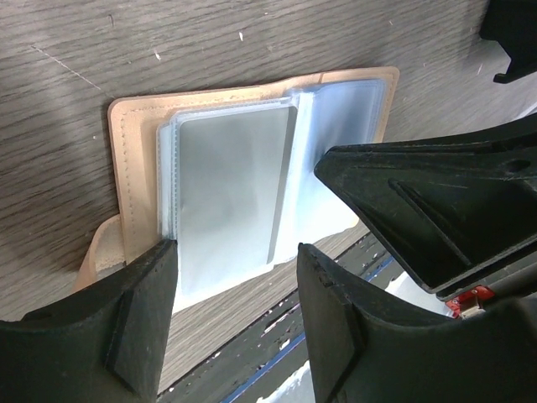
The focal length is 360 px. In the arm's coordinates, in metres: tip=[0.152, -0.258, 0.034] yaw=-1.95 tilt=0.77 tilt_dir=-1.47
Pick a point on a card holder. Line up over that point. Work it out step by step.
Card holder: pixel (247, 205)
Where the gripper would land: (209, 227)
Offset right in the image: about 0.022 m
Offset up in the image: about 0.003 m
Image right, in the arm's axes = (cos(yaw), sin(yaw)) = (cos(-1.95), sin(-1.95)) = (-0.370, -0.929)
Image up, in the arm's axes = (-sin(yaw), cos(yaw)) = (0.929, -0.370)
Move = offset right * image right + offset up * image up = 0.022 * (-0.370, -0.929) + 0.003 * (0.929, -0.370) = (-0.005, -0.022) m
Goal = tip + move = (0.152, -0.258) + (-0.005, -0.022) = (0.147, -0.280) m
Distance to move = sqrt((-0.005)^2 + (-0.022)^2) = 0.023 m
Lined up before the move (within 0.02 m)? 0.023 >= 0.02, so no
